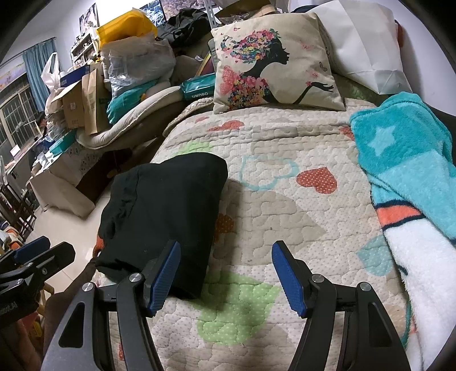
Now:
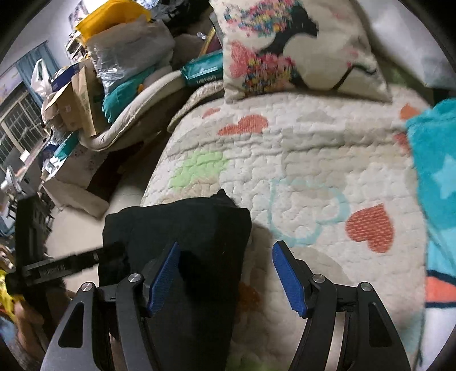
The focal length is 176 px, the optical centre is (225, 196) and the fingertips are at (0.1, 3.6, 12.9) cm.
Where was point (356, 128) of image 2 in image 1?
[308, 124]
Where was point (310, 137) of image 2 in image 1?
[273, 131]
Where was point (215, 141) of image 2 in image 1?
[204, 136]
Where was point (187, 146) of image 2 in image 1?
[182, 140]
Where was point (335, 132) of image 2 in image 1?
[291, 127]
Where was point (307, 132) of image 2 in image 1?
[270, 128]
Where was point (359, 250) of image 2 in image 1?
[307, 192]
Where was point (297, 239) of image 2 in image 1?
[260, 186]
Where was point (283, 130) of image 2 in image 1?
[253, 128]
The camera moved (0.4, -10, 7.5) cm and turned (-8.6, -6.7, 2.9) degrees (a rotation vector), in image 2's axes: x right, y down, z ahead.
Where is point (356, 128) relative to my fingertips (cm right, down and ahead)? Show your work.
Same point in image 1: (308, 124)
Lens distortion: noticeable, but triangulation still works here
Corrected for the turn = (308, 124) rotated by (8.6, 6.7, -2.9) degrees = (338, 79)
Disparity in y = 79 - 128 = -49 px
Pixels from centre = 79 - 196 = -117 px
Depth = (focal length * move down - pixels from centre * move ahead) / disparity = (176 * (-10) - (-117) * 7.5) / (-49) = (-1760 - (-877.5)) / (-49) = -882.5 / (-49) = 18.0 cm
Right of the camera: about 18.2 cm
Down from the camera: about -9.5 cm
From the fingertips = (right, down, depth) - fingertips = (18.2, -9.5, 18.0) - (0.1, 3.6, 12.9) = (18.1, -13.1, 5.1) cm
Between the fingers? no
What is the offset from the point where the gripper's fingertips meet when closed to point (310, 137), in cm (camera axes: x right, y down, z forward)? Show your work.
Same point in image 1: (273, 131)
Lens distortion: noticeable, but triangulation still works here
Corrected for the turn = (273, 131) rotated by (8.6, 6.7, -2.9) degrees = (296, 92)
Disparity in y = 92 - 137 = -45 px
Pixels from centre = 92 - 196 = -104 px
Depth = (focal length * move down - pixels from centre * move ahead) / disparity = (176 * (-10) - (-104) * 7.5) / (-45) = (-1760 - (-780)) / (-45) = -980 / (-45) = 21.8 cm
Right of the camera: about 12.1 cm
Down from the camera: about -8.5 cm
From the fingertips = (right, down, depth) - fingertips = (12.1, -8.5, 21.8) - (0.1, 3.6, 12.9) = (12.0, -12.1, 8.9) cm
Between the fingers? no
